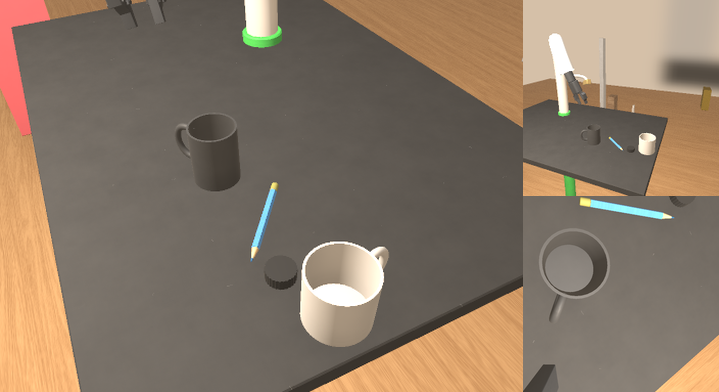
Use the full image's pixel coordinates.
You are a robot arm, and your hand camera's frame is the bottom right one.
the pencil relative offset (hand frame) (millimeters):
left 19; up 71; forward 271
sideways offset of the mug from fingertips (millimeters):
left 89
forward reach from fingertips to the mug (millimeters):
229
